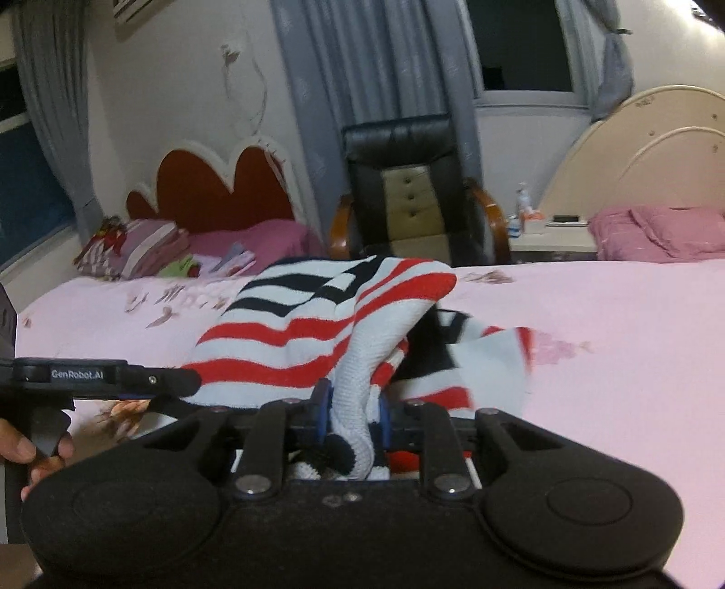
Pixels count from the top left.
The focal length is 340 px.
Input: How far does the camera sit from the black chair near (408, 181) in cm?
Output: 120
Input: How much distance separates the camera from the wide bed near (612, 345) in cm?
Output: 21
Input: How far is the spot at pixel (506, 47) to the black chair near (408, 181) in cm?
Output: 83
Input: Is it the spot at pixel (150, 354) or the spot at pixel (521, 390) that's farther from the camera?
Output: spot at pixel (150, 354)
